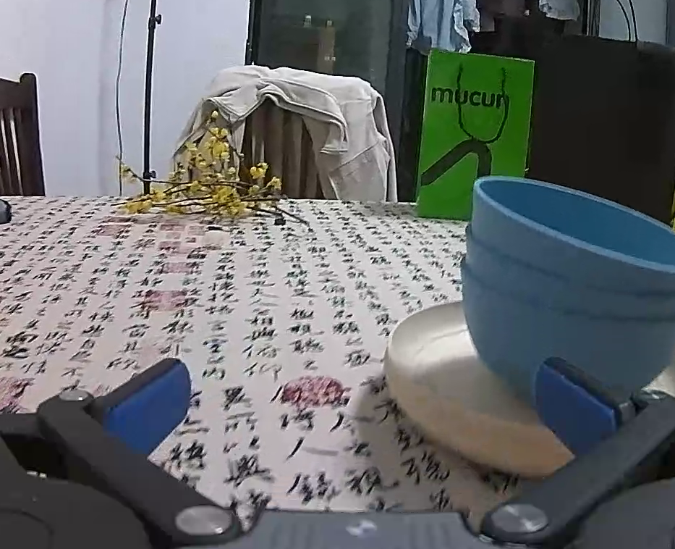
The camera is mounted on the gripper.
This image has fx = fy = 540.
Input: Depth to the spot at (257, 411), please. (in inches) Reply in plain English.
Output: From the viewpoint of this photo, the spot at (257, 411) is 12.9 in away.
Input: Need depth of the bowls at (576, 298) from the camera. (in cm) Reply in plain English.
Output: Measured from the camera, the bowls at (576, 298) is 23.8 cm away.
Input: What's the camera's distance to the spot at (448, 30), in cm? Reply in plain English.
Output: From the lens, the spot at (448, 30) is about 267.5 cm away.
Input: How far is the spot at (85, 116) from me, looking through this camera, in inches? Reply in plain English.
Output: Along the camera's viewing axis, the spot at (85, 116) is 70.4 in out.
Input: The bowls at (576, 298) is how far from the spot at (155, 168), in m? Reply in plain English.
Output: The Euclidean distance from the spot at (155, 168) to the bowls at (576, 298) measures 1.958 m.
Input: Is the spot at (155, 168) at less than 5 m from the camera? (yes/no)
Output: yes
